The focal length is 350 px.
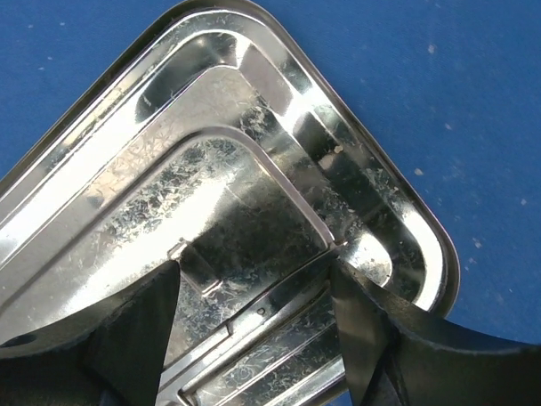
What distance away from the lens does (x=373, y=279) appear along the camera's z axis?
14.6cm

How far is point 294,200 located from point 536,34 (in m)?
0.107

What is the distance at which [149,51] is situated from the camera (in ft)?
0.463

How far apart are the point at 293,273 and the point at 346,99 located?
0.075 meters

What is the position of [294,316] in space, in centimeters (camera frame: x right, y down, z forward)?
(1.0, 5.0, 15.1)

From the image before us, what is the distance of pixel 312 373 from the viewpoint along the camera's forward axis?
0.153 metres

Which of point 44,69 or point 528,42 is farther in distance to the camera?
point 44,69

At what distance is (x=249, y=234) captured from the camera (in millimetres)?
148

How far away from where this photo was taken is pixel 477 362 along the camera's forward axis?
0.150 ft

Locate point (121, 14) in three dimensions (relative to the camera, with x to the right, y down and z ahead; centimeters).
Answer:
(-6.0, -7.6, 13.9)

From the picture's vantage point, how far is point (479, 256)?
0.457ft

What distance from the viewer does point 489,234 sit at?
137mm

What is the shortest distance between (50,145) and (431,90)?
160 millimetres

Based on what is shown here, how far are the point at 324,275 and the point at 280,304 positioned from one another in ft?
0.076

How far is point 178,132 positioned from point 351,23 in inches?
3.14

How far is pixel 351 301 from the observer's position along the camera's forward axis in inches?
4.41

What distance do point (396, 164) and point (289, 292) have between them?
7.0 centimetres

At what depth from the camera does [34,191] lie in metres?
0.155

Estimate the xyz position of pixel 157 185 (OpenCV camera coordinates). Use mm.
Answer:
(-48, -7, 149)
